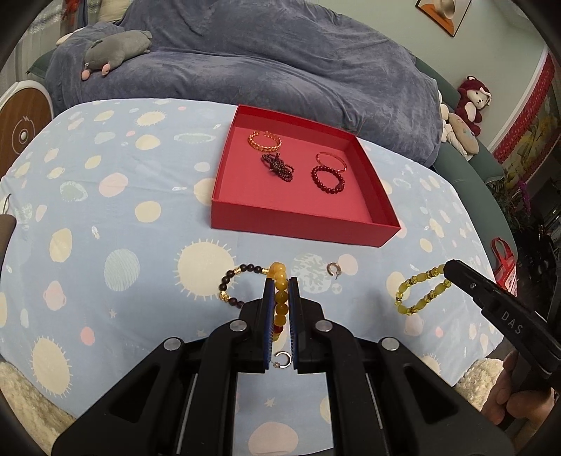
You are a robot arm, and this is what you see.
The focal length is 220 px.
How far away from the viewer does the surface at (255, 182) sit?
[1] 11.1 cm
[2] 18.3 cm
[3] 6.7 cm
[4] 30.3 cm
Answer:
[4] 30.3 cm
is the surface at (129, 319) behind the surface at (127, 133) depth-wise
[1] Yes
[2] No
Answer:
[2] No
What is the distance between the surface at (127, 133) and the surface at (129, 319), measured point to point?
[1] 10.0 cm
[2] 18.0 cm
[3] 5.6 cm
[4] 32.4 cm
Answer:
[4] 32.4 cm
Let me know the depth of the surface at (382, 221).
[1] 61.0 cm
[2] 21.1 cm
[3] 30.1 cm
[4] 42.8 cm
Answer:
[3] 30.1 cm
